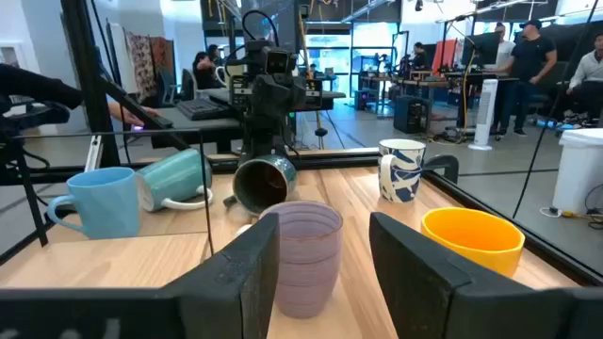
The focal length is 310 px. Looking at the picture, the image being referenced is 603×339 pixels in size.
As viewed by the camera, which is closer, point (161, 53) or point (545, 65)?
point (545, 65)

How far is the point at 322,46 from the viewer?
5281mm

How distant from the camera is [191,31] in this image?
4888mm

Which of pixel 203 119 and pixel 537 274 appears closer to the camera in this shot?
pixel 537 274

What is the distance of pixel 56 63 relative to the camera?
3.99 metres

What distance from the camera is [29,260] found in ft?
1.12

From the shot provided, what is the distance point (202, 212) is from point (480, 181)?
3.21 metres

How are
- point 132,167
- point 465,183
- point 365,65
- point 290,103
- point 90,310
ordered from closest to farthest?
point 90,310 < point 290,103 < point 132,167 < point 465,183 < point 365,65

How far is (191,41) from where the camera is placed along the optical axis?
16.195ft

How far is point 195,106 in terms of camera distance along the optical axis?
1211 mm

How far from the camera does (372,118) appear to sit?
5.42m

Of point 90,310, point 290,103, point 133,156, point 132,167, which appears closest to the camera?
point 90,310

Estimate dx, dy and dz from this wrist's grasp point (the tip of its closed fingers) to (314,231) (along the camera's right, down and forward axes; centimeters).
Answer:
(0.6, 4.7, 23.3)

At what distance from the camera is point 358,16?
521.4cm

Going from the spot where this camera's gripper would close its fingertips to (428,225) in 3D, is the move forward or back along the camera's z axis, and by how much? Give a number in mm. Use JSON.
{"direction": "forward", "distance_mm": 212}

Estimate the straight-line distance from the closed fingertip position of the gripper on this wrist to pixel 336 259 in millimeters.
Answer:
204

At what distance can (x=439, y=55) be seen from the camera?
15.358 feet

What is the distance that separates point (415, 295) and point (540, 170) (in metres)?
4.11

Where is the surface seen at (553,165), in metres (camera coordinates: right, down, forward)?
(2.917, -0.088, 3.468)

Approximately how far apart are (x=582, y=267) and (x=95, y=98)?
0.89 meters

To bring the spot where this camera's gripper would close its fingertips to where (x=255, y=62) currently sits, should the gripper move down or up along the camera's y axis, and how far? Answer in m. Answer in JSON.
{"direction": "up", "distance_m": 0.234}

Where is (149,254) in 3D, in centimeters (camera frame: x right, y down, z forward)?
(-17.2, 9.4, 35.0)

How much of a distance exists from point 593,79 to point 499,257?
503.7 cm

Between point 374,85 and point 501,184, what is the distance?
3.08 m

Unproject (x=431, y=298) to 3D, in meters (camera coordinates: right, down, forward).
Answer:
(0.029, 0.028, 0.067)

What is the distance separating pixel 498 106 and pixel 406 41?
1813 millimetres

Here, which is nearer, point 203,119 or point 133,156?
point 133,156
